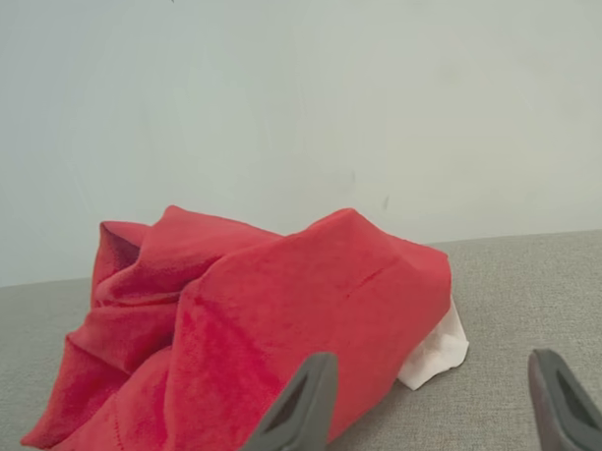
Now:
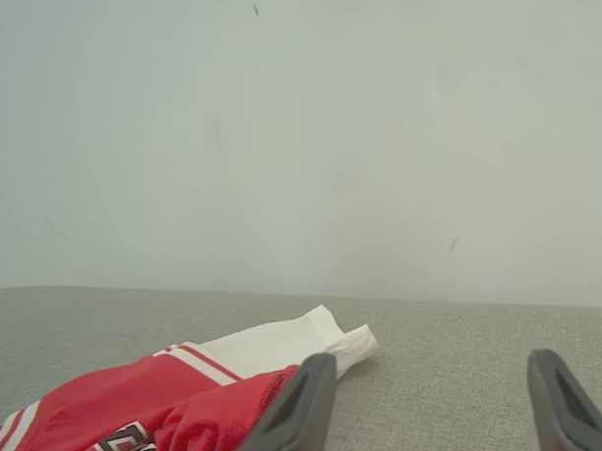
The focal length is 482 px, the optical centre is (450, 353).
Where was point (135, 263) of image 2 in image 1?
[76, 261]
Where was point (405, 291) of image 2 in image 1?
hidden
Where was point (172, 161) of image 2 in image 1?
[104, 153]
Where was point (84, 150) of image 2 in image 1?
[12, 153]
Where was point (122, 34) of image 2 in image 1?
[40, 33]
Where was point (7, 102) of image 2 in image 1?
out of view
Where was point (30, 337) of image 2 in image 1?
out of view
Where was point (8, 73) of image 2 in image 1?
out of view
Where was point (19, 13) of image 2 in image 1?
out of view
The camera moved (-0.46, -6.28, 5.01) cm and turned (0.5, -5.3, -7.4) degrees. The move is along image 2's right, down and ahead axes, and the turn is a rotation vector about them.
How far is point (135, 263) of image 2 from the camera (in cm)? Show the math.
Match in image 1: (76, 261)
Lens distortion: too large to triangulate
Estimated depth ≈ 66.8 cm
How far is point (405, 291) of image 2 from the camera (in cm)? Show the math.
Match in image 1: hidden, so can't triangulate
Estimated depth ≈ 59.7 cm
